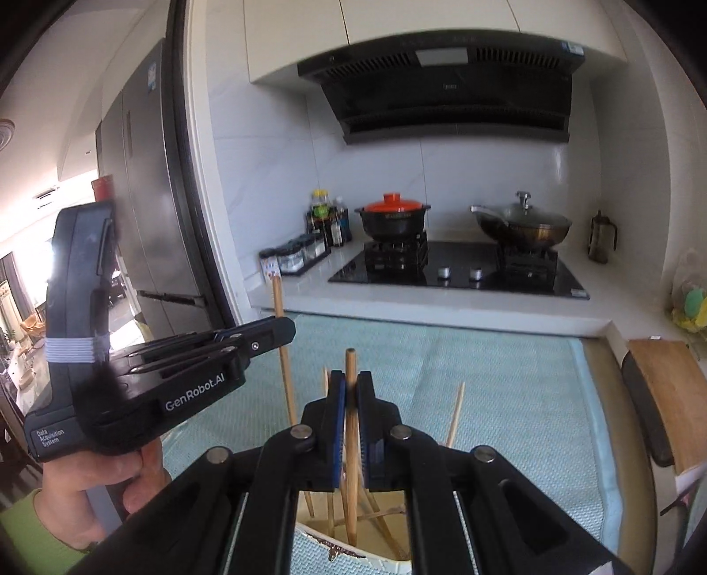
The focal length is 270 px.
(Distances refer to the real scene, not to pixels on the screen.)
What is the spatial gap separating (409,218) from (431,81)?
49.6 centimetres

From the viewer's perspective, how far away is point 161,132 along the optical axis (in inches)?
23.18

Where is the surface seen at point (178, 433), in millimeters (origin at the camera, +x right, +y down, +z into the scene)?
(-330, 245, 405)

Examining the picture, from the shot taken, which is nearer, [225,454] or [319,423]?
[225,454]

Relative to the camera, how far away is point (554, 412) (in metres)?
0.33

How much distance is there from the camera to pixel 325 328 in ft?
2.22

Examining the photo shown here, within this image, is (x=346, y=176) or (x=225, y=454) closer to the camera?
(x=225, y=454)

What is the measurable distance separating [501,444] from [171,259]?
1.11 metres

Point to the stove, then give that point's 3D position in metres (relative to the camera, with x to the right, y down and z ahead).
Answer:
(458, 270), at (0.321, -0.106, 0.748)

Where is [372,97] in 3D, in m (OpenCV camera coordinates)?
(0.081, -0.727, 0.738)

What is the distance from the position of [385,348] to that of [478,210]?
35.0 centimetres

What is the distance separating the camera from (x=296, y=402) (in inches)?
18.69

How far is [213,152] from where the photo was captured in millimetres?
609

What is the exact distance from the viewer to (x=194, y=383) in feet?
0.31

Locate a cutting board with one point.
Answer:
(666, 398)

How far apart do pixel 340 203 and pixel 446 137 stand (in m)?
0.53

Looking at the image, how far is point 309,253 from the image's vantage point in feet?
3.12

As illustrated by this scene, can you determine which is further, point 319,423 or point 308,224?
point 308,224

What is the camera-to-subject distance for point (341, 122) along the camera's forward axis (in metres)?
0.87
